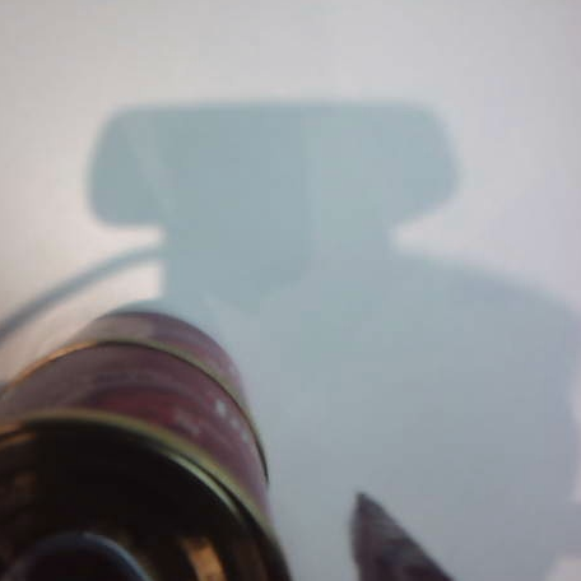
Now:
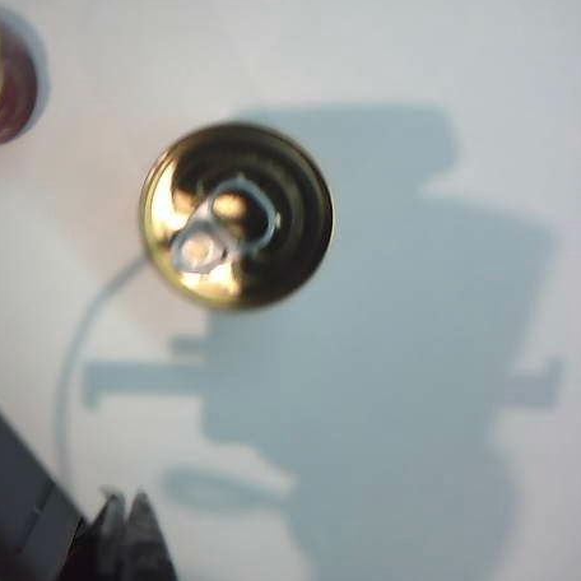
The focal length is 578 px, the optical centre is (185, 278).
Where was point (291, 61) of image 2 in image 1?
[234, 198]
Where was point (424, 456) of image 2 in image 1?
out of view
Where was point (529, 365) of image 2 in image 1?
out of view
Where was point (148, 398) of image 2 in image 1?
out of view
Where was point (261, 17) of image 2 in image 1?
[189, 125]
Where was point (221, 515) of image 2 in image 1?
out of view
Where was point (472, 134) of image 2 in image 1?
[511, 332]
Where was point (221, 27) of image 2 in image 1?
[122, 135]
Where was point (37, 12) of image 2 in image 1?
out of view
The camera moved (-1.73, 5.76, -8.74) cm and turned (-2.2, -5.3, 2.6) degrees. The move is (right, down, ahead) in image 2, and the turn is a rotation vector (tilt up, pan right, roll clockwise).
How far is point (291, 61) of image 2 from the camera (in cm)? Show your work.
In image 1: (234, 198)
Lens distortion: small
Corrected for the turn = (234, 198) rotated by (2.2, 5.3, -2.6) degrees = (285, 171)
Disparity in y = 171 - 61 = 110 px
Pixels from centre = 171 - 278 = -107 px
Depth = (focal length · move down - pixels from centre · move ahead) / disparity = (578 · 5.76 - (-107) · (-8.74)) / 110 = (3329.28 - 935.18) / 110 = 2394.1 / 110 = 21.8 cm
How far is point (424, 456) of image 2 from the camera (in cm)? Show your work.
In image 1: out of view, so can't triangulate
Depth by eye ≈ 24.2 cm
